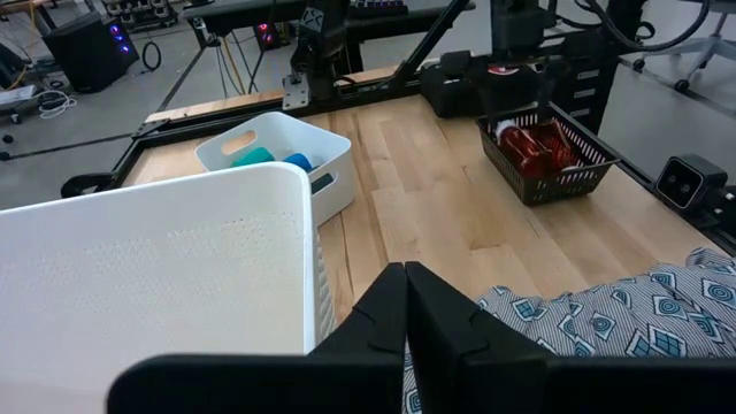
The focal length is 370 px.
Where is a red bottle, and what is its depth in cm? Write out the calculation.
Pixel: (527, 154)
Opposite edges: (511, 161), (533, 139)
Span in pixels = sqrt((533 - 511)**2 + (161 - 139)**2) = 31 px
Real span ~ 3.5 cm
Depth = focal length * real span / span in pixels = 370 * 3.5 / 31 = 41.8 cm
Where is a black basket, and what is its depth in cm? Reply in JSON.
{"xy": [570, 184], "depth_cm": 42.8}
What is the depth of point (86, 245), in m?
0.182
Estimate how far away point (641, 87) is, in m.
2.572
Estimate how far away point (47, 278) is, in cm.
18.9
